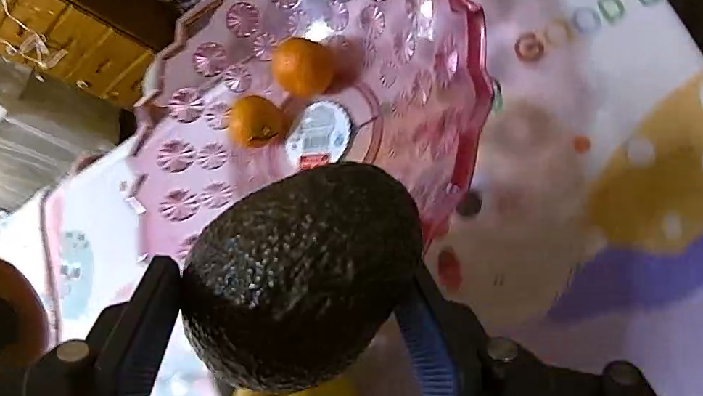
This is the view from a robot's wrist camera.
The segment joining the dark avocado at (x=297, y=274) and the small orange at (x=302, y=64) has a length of 0.22 m.
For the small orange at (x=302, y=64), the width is 0.04 m.
